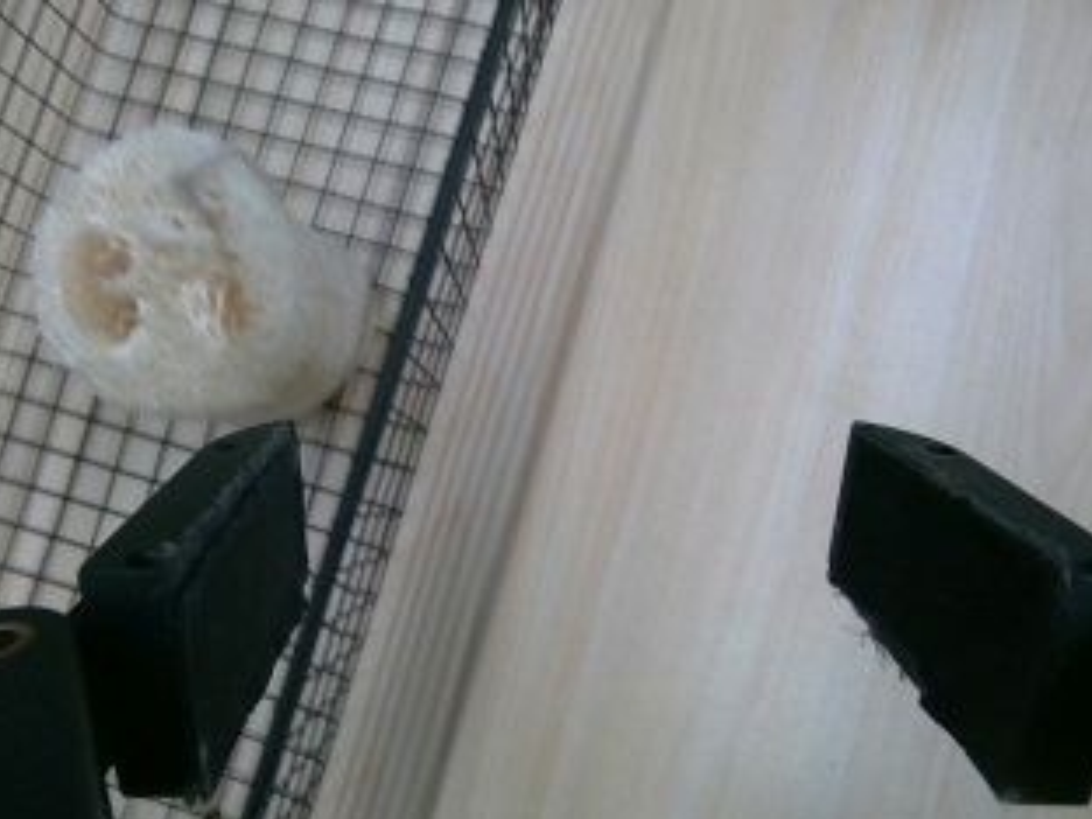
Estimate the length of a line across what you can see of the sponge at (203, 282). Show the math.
Real span: about 5.9 cm
Endpoints: (100, 395), (280, 200)
Span in pixels = sqrt((280 - 100)^2 + (395 - 200)^2) = 265 px
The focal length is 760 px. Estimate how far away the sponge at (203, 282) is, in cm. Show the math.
Depth = focal length * real span / span in pixels = 760 * 5.9 / 265 = 16.9 cm
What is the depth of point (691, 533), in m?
0.229
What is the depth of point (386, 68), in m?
0.248
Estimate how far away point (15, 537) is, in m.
0.241
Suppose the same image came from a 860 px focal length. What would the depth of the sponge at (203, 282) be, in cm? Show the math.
Depth = focal length * real span / span in pixels = 860 * 5.9 / 265 = 19.1 cm
